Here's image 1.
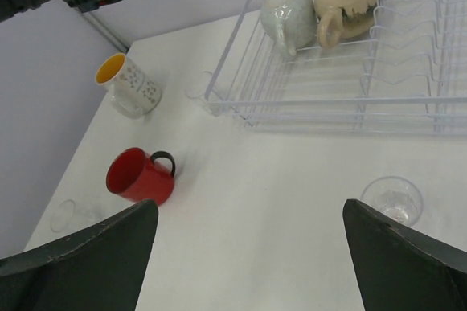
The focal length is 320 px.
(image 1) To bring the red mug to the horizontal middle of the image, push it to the right.
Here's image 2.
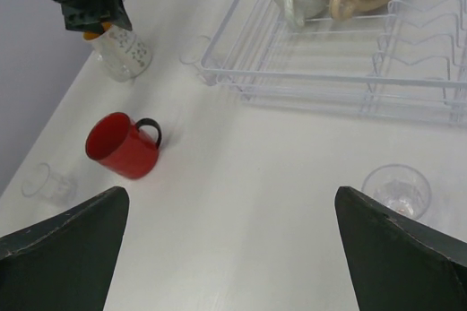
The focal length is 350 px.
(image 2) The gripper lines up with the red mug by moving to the left.
